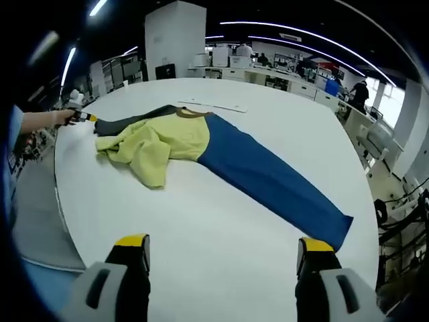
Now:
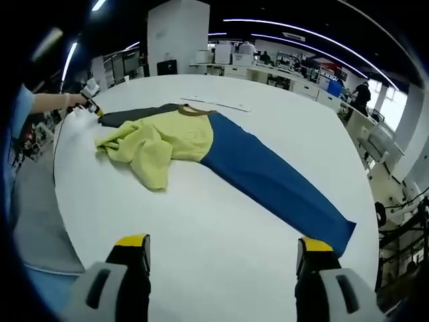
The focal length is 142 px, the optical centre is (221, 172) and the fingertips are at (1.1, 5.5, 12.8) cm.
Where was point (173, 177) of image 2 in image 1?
[171, 175]
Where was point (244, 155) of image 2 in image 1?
[239, 153]
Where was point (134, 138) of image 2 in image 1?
[133, 139]
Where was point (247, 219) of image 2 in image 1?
[243, 215]
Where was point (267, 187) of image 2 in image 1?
[263, 184]
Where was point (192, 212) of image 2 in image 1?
[189, 208]
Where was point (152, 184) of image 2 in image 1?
[150, 182]
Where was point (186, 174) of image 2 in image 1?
[183, 173]
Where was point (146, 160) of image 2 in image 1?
[145, 160]
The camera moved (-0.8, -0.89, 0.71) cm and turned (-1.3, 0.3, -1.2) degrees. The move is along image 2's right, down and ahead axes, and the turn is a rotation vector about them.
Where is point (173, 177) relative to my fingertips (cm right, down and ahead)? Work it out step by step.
Match in image 1: (171, 175)
Lens distortion: small
Without the rotation = (171, 175) rotated by (1.3, -0.3, 1.2) degrees = (170, 171)
Parallax in y = 171 - 177 = -6 px, too small to triangulate
Depth by eye ~ 23.0 cm
Right of the camera ~ -8.0 cm
Down from the camera ~ 0.8 cm
From the fingertips = (right, down, depth) - fingertips = (-8.0, 0.8, 23.0) - (1.1, 5.5, 12.8) = (-9.1, -4.7, 10.2) cm
Between the fingers? no
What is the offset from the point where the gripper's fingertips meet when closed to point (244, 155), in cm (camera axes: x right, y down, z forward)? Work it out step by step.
Match in image 1: (239, 153)
Lens distortion: small
Without the rotation = (239, 153) rotated by (1.3, -0.3, 1.2) degrees = (239, 150)
Parallax in x = 239 - 244 = -5 px, too small to triangulate
Depth by eye ~ 26.8 cm
Right of the camera = (x - centre x) * depth / focal length = (244 - 221) * 26.8 / 142 = 4.3 cm
Down from the camera = (y - centre y) * depth / focal length = (155 - 172) * 26.8 / 142 = -3.2 cm
From the fingertips = (right, down, depth) - fingertips = (4.3, -3.2, 26.8) - (1.1, 5.5, 12.8) = (3.2, -8.7, 14.0) cm
Between the fingers? no
